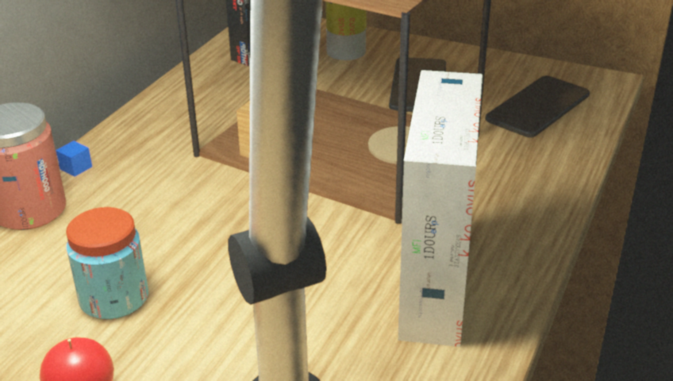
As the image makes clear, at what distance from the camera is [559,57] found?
148.8 cm

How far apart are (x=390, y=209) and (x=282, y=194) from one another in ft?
1.445

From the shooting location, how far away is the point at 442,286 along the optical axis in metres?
0.829

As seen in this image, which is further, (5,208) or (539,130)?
(539,130)

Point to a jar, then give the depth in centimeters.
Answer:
[106, 263], 86.0 centimeters

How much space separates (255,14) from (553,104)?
0.790m

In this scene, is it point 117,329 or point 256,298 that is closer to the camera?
point 256,298

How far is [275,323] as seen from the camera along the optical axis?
0.701m

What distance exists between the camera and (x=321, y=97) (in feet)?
4.161

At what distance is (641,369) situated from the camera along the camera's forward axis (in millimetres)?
2085

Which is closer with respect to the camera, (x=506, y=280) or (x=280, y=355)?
(x=280, y=355)

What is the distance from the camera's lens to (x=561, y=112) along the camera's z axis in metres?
1.222

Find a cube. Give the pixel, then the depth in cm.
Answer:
(74, 159), 110.8 cm

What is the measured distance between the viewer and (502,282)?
0.945 metres

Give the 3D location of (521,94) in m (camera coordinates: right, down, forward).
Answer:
(0.256, -0.133, 1.265)

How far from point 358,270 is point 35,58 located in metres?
0.523

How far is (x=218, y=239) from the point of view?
1.011 metres

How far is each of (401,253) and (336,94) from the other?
0.499 m

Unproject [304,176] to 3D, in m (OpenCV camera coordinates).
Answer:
(-0.022, -0.009, 0.616)
